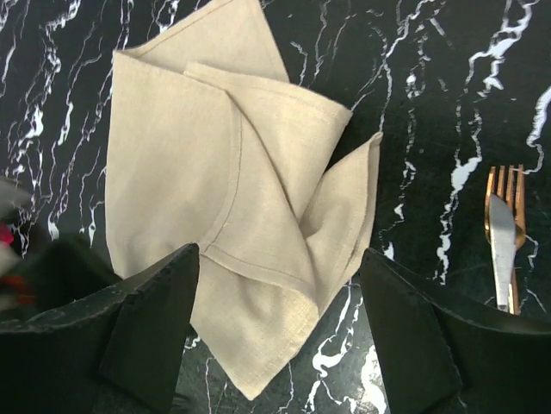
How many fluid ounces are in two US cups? 16 fluid ounces
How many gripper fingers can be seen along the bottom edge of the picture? Two gripper fingers can be seen along the bottom edge.
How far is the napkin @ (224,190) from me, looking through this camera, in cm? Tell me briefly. Around 31.9 centimetres.
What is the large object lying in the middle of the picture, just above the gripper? It is a beige cloth, like a napkin, that is partly folded and rumpled.
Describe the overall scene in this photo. A beige cloth lies loosely folded on a black surface with white marble-like veins. A fork and a knife rest together to the right of it, and the dark fingers of a gripper reach in from the bottom. Something dark and blurry is close to the camera on the left.
